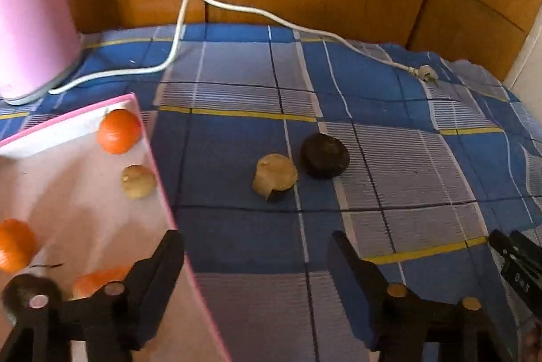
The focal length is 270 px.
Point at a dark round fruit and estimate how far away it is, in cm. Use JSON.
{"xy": [324, 155], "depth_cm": 22.5}
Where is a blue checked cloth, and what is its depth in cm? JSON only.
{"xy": [450, 162], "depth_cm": 26.5}
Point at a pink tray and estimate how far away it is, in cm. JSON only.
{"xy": [50, 175], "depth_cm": 19.7}
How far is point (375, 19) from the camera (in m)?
0.409
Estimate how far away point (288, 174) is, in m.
0.206
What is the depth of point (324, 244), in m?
0.194
